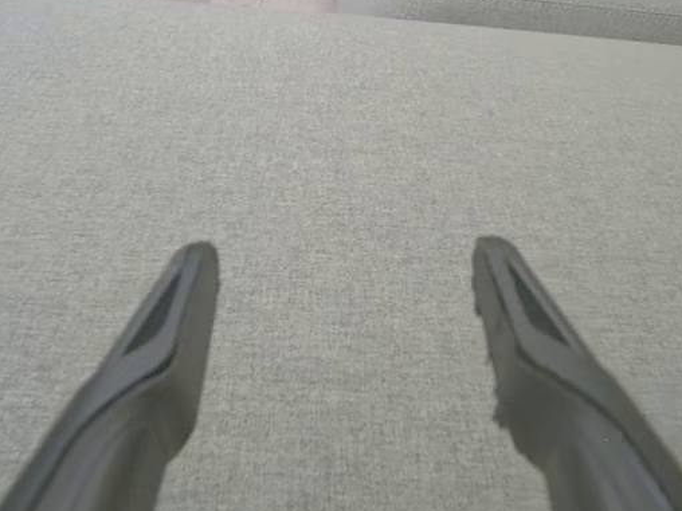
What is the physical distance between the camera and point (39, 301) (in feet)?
0.712

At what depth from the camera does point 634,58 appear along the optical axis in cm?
41.8

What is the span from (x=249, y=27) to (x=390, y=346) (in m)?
0.267

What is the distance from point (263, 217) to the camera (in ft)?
0.834

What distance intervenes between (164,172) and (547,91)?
0.704 ft

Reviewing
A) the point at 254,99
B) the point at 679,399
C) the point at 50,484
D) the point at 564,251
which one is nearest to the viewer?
the point at 50,484

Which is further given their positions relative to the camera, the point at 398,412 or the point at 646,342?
the point at 646,342

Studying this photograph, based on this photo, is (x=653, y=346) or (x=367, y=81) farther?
(x=367, y=81)

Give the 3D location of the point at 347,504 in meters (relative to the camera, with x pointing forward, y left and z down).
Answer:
(0.182, -0.002, 0.067)

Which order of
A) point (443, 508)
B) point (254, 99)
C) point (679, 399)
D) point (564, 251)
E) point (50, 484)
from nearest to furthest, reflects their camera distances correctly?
1. point (50, 484)
2. point (443, 508)
3. point (679, 399)
4. point (564, 251)
5. point (254, 99)

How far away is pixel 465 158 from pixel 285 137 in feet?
0.271

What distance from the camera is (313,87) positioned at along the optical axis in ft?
1.101

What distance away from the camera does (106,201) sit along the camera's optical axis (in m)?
0.254

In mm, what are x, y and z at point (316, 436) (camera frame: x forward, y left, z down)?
(194, 7, 52)

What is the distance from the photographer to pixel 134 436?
0.074 meters

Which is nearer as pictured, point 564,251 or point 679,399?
point 679,399

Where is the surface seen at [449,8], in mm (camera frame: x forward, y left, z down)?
(639, -108, -248)

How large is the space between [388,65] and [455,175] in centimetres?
11.2

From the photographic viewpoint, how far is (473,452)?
19.5cm

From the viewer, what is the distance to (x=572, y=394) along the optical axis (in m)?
0.076

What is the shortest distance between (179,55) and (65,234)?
0.517 ft

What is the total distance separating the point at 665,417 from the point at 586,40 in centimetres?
31.4

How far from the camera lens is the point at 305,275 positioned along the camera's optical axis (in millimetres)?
235
